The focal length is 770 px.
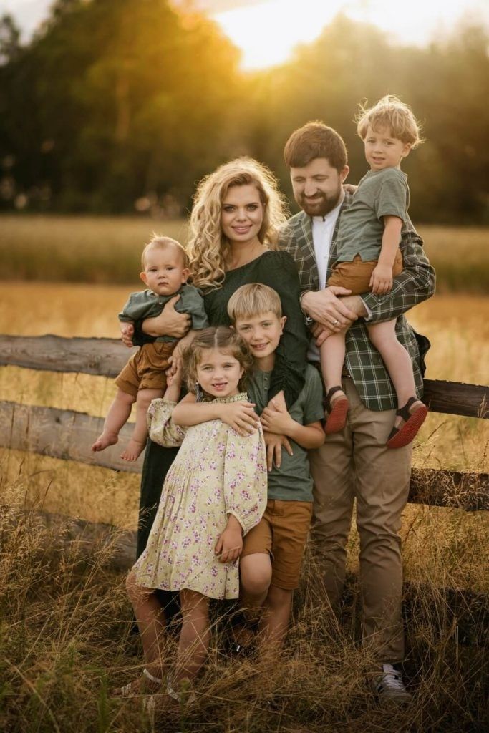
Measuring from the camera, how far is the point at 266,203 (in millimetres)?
3607

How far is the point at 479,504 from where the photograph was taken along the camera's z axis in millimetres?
3533

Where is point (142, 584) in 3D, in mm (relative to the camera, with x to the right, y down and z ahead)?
(-434, 930, 3279)

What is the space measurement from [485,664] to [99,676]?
1615mm

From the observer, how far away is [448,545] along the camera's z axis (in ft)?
11.8

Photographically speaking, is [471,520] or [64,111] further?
[64,111]

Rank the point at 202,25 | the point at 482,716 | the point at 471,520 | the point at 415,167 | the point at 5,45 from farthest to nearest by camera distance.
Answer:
the point at 5,45, the point at 202,25, the point at 415,167, the point at 471,520, the point at 482,716

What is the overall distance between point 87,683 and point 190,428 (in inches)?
42.7

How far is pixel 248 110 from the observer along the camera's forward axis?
89.6 ft

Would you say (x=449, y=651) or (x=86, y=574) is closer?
(x=449, y=651)

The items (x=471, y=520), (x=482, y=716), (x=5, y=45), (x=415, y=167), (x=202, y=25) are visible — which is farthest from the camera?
(x=5, y=45)

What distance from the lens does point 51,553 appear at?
14.0ft

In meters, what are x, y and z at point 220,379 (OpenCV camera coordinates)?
(-0.10, 0.06, 3.22)

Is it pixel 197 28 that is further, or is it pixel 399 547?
pixel 197 28

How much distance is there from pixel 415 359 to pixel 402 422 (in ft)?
1.17

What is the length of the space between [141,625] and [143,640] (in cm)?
6

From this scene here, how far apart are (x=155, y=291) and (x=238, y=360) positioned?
63 cm

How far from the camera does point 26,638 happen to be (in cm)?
305

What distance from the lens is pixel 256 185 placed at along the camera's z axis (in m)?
3.56

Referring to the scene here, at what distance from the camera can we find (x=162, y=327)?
3.50m

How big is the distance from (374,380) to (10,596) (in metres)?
1.91

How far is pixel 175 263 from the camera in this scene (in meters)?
3.54

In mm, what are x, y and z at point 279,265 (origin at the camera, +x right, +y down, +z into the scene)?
(160, -458, 3502)
